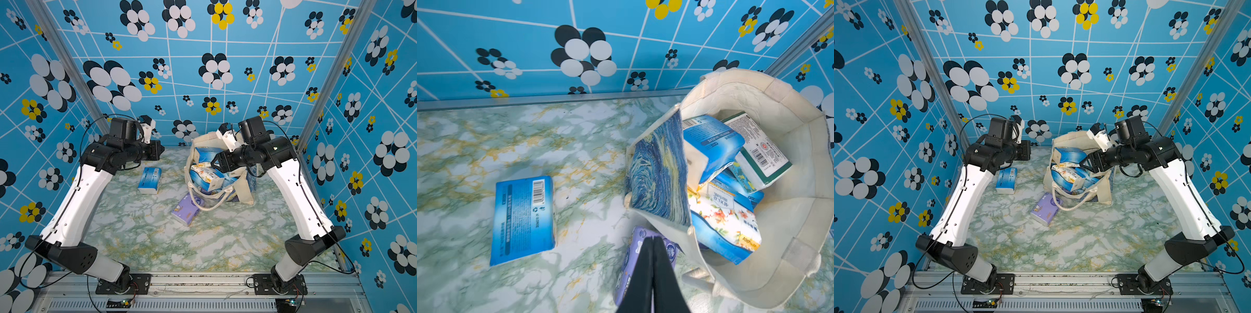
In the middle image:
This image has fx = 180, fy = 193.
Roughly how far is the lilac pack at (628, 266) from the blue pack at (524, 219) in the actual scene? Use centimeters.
34.0cm or so.
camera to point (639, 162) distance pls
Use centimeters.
34.9cm.
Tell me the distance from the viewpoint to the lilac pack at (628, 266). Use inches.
I'd say 2.9in.
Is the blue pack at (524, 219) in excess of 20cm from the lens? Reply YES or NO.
YES.
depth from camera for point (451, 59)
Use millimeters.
I'd say 407mm.
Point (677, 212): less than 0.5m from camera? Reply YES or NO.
YES.
